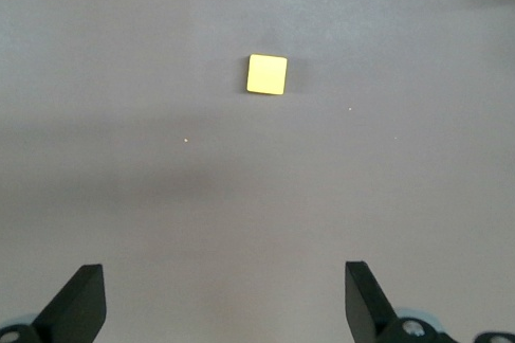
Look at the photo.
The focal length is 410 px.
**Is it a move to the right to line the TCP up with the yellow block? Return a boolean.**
true

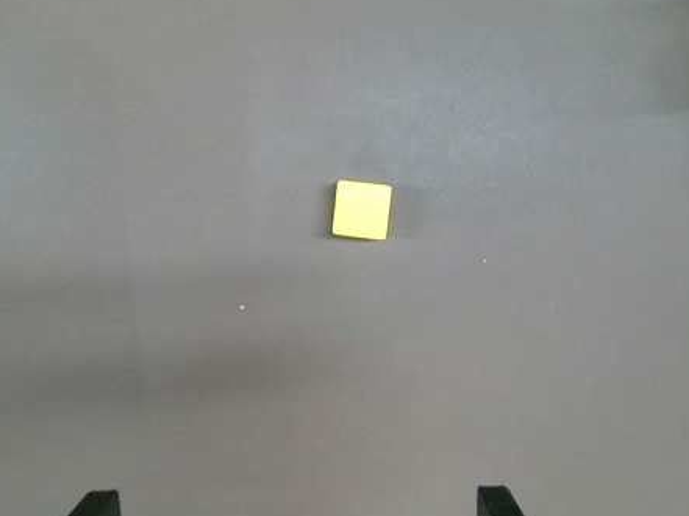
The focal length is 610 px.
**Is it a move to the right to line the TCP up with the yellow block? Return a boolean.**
true

